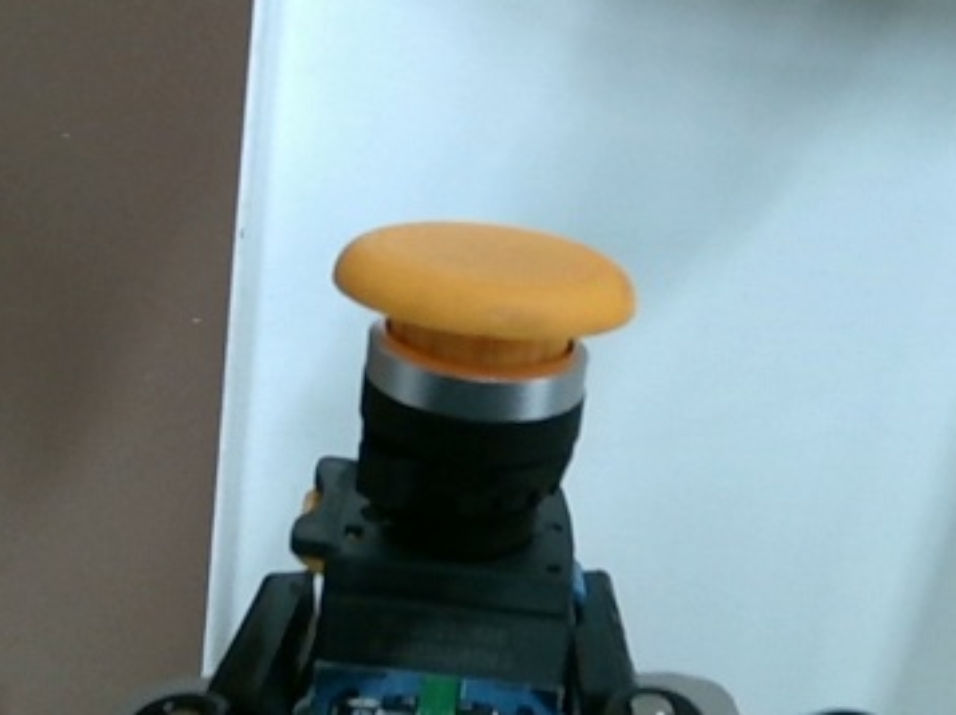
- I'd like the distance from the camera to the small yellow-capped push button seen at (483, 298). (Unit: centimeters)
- About 13.4 cm from the camera.
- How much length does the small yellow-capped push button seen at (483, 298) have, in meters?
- That's around 0.038 m.
